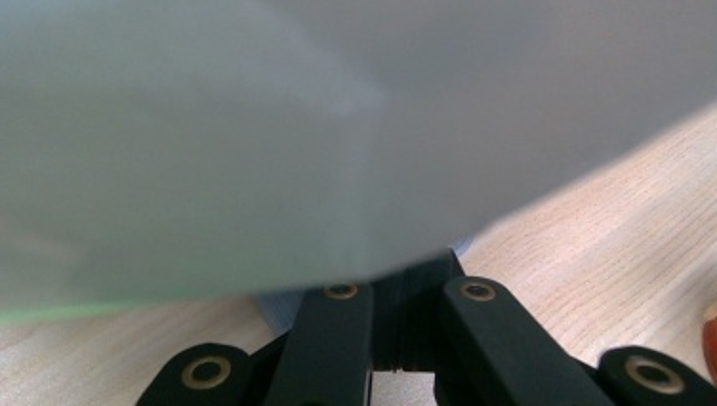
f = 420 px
<question>I want to know how far point (695, 134) is from the camera.
[A] 12.5 inches
[B] 7.3 inches
[C] 36.5 inches
[D] 21.4 inches</question>
<answer>[B]</answer>
<question>Need to know the nearer one: point (397, 174) or point (111, 395).
[A] point (111, 395)
[B] point (397, 174)</question>
<answer>[A]</answer>
<question>Need depth of point (300, 191) from the camera.
[A] 2.3 inches
[B] 4.7 inches
[C] 1.1 inches
[D] 9.6 inches</question>
<answer>[B]</answer>
<question>How far into the scene is point (92, 6), counting from the camera?
[A] 10.5 inches
[B] 1.3 inches
[C] 2.7 inches
[D] 5.3 inches</question>
<answer>[D]</answer>
<question>how far between point (111, 395) and point (437, 214)
[A] 1.9 inches
[B] 8.0 inches
[C] 3.9 inches</question>
<answer>[C]</answer>
<question>How far does point (681, 227) lie from the point of view of this shot?
[A] 1.9 inches
[B] 6.0 inches
[C] 3.4 inches</question>
<answer>[B]</answer>
<question>please estimate depth for point (437, 214)
[A] 5.1 inches
[B] 21.7 inches
[C] 10.5 inches
[D] 44.7 inches</question>
<answer>[A]</answer>
